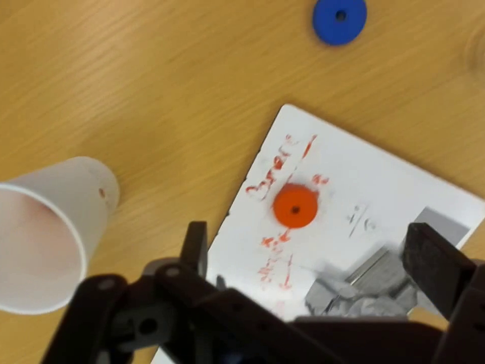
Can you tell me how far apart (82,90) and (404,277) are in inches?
12.40

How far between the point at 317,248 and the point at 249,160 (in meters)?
0.101

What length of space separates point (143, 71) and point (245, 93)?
0.082 metres

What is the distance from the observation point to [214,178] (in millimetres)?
319

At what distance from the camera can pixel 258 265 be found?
0.340 meters

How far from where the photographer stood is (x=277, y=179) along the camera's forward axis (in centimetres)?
31.1

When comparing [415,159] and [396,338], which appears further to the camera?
[415,159]

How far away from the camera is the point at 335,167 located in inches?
12.09

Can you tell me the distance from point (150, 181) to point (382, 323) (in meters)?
0.255

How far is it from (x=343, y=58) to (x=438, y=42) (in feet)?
0.230

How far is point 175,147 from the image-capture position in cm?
31.0

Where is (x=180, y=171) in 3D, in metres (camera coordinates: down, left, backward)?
(-0.009, 0.053, -0.317)

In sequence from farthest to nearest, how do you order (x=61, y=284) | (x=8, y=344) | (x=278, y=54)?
(x=8, y=344) → (x=278, y=54) → (x=61, y=284)

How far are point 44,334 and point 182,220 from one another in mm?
198

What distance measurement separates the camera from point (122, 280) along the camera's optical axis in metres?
0.110

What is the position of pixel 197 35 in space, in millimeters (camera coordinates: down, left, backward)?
(-111, 34, -280)

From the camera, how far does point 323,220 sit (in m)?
0.323

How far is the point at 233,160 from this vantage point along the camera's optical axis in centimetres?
31.3

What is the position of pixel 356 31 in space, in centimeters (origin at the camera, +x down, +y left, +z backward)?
(-10.8, -8.2, -26.9)

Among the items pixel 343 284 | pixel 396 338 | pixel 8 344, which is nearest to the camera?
pixel 396 338

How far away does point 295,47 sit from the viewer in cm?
28.2

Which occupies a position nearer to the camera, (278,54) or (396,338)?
(396,338)

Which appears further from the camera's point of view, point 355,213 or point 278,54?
point 355,213
